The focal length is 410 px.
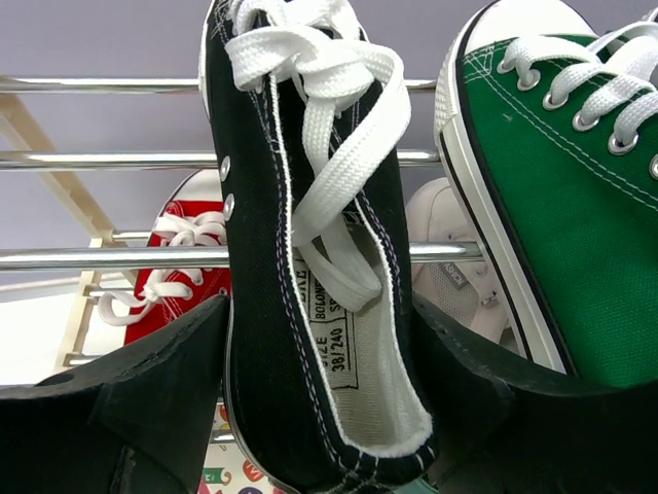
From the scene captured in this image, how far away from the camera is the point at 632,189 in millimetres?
131

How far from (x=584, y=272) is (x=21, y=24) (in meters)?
0.354

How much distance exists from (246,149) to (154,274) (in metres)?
0.169

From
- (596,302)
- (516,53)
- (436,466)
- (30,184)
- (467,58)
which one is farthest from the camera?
(30,184)

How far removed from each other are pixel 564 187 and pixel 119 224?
1.431 ft

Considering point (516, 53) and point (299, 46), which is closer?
point (299, 46)

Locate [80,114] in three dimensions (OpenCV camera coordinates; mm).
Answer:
(-202, -109, 324)

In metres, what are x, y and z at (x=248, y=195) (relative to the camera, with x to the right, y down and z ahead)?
(-0.023, -0.015, 0.114)

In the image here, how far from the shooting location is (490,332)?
25.7 cm

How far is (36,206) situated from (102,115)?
6.36 inches

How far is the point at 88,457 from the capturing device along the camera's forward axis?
0.203 feet

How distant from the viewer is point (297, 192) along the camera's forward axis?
0.383 feet

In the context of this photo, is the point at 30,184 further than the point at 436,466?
Yes

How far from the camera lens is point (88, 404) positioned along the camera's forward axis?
0.200 ft

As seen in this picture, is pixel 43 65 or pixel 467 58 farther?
pixel 43 65

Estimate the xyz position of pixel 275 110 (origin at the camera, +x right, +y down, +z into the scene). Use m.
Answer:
(-0.015, -0.038, 0.111)

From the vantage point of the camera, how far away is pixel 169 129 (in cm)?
34.6

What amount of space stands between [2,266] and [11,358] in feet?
1.375

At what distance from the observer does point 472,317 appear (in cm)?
26.8

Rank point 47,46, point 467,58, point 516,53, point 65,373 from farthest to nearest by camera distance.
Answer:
point 47,46
point 467,58
point 516,53
point 65,373

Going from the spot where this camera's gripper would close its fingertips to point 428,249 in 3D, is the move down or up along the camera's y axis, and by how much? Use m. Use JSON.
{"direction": "up", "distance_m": 0.019}

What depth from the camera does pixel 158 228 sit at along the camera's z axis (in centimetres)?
30.5

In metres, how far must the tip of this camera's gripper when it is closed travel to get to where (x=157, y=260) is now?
0.075

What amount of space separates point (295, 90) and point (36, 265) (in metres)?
0.136

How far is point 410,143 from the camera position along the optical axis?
0.374 metres

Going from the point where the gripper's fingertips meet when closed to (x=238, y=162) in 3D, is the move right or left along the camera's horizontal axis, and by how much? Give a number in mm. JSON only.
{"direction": "left", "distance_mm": 22}

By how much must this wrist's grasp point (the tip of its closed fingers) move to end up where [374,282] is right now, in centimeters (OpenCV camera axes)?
(1.8, -1.0, -3.4)
